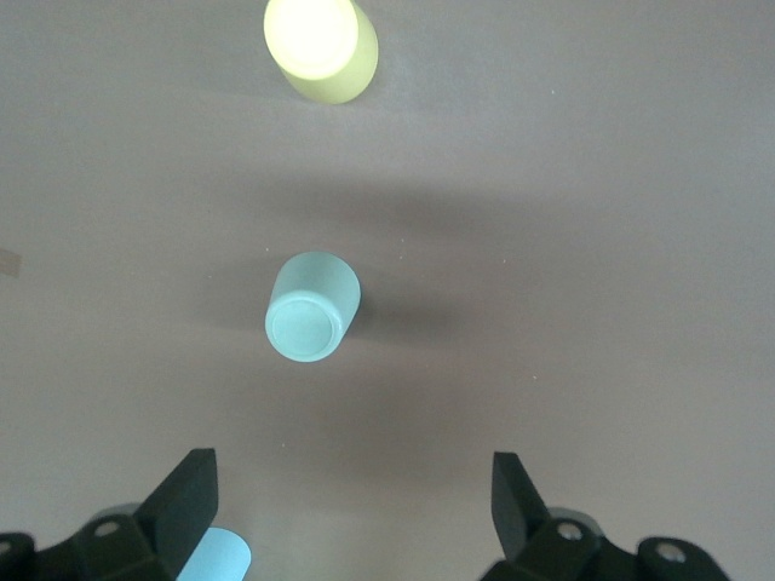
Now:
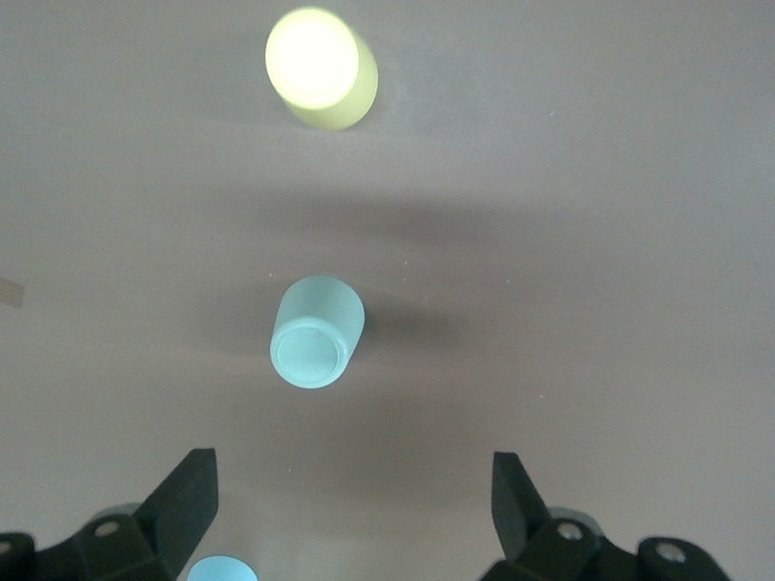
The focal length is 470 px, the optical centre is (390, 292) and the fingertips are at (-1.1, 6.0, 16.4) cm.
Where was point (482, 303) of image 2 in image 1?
[478, 283]
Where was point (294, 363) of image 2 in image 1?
[289, 336]
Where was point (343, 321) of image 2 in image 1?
[338, 296]
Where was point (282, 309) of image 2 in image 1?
[278, 283]
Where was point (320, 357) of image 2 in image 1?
[314, 331]
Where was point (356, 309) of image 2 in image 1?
[352, 284]
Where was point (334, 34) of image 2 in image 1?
[334, 2]
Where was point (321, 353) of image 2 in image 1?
[316, 326]
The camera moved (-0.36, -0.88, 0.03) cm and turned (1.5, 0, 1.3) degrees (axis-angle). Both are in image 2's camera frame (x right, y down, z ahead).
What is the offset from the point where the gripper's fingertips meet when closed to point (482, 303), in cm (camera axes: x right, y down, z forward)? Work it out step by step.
Same point in image 1: (478, 283)
Lens distortion: small, but the point shifts too little to triangulate reliably
Depth by eye ≈ 41.3 cm
Right of the camera = (x - centre x) · depth / focal length = (482 - 390) · 41.3 / 470 = 8.1 cm
Down from the camera = (y - centre y) · depth / focal length = (303 - 292) · 41.3 / 470 = 1.0 cm
Offset = (right, down, depth) - fingertips = (8.1, 1.0, 41.3) - (-1.1, 6.0, 16.4) = (9.2, -5.0, 24.9) cm
Would closing now pinch that exact spot? no
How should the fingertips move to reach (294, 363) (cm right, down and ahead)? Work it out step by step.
Same point in image 1: (289, 336)
Lens distortion: small
With the camera's turn undone = (289, 336) rotated by (-1.5, 0, -1.3) degrees = (290, 351)
Shift in y = 351 - 363 = -12 px
Pixels from centre = 351 - 292 = 59 px
Depth = (focal length · move down - pixels from centre · move ahead) / shift = (470 · (-0.88) - 59 · 0.03) / (-12) = (-413.6 - 1.77) / (-12) = -415.37 / (-12) = 34.6 cm
Right of the camera = (x - centre x) · depth / focal length = (294 - 390) · 34.6 / 470 = -7.1 cm
Down from the camera = (y - centre y) · depth / focal length = (363 - 292) · 34.6 / 470 = 5.2 cm
Offset = (right, down, depth) - fingertips = (-7.1, 5.2, 34.6) - (-1.1, 6.0, 16.4) = (-6.0, -0.8, 18.2) cm
Would closing now pinch that exact spot? no
